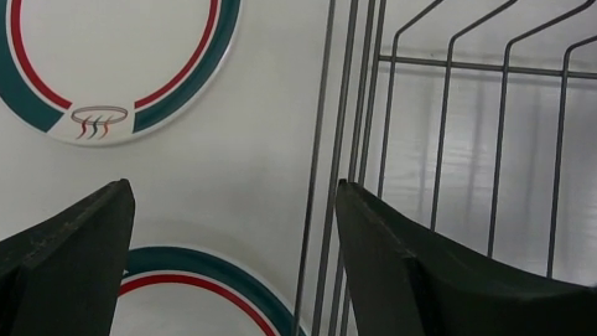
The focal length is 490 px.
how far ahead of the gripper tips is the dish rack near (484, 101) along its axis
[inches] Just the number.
4.6
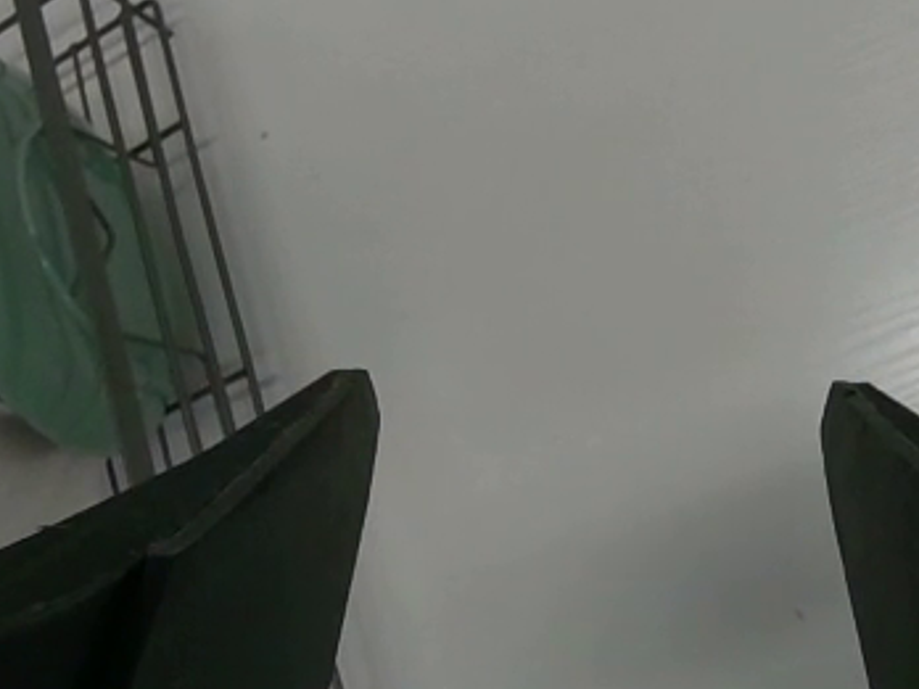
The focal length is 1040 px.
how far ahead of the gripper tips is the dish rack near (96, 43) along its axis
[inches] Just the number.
9.3
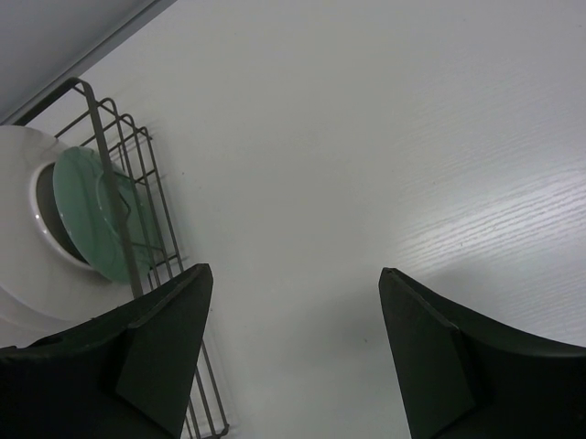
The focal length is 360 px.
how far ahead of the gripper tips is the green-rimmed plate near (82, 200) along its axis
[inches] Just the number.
6.0
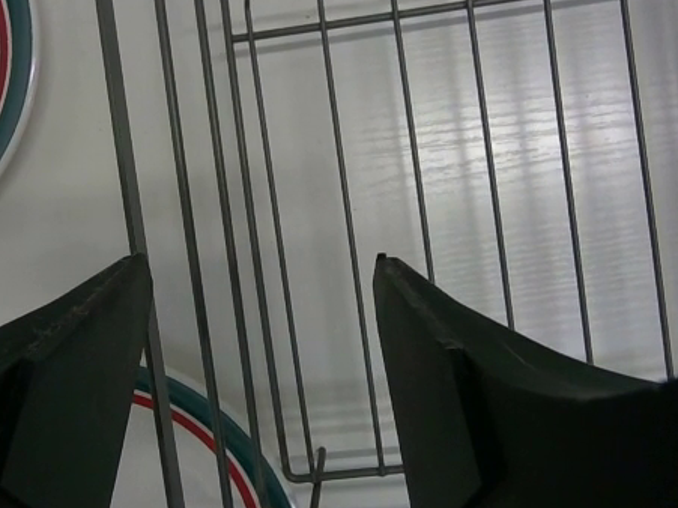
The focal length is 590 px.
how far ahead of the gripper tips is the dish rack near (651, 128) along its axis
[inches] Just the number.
4.2
